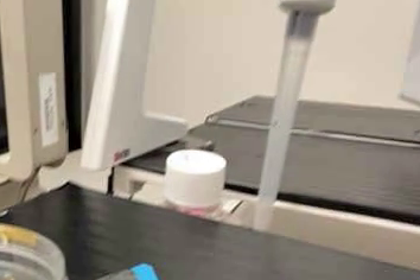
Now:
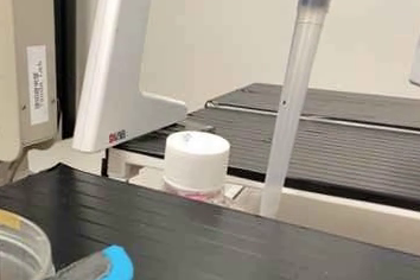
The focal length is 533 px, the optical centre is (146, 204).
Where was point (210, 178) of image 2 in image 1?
[208, 194]
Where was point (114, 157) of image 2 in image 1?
[119, 174]
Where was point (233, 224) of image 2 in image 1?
[230, 238]
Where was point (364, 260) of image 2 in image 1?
[349, 269]
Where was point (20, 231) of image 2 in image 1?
[37, 248]
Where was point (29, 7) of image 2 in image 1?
[40, 39]
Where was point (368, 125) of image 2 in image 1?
[360, 138]
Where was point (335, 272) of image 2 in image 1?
out of view
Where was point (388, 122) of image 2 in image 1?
[380, 135]
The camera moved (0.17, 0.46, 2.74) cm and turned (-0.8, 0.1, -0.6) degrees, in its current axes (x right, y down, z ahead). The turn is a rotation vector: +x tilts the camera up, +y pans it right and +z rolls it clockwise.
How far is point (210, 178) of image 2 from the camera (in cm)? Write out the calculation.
Match in image 1: (208, 194)
Lens distortion: small
With the camera's turn undone = (208, 194) rotated by (0.8, -0.1, 0.6) degrees = (207, 187)
Shift in y = 187 - 178 = 9 px, too small to triangulate
Depth by eye: about 32.6 cm
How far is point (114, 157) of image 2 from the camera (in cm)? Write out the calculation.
Match in image 1: (119, 174)
Lens distortion: small
With the camera's turn undone = (119, 174) rotated by (0.8, -0.1, 0.6) degrees = (118, 166)
Shift in y = 166 - 157 = 9 px, too small to triangulate
Depth by eye: about 41.6 cm
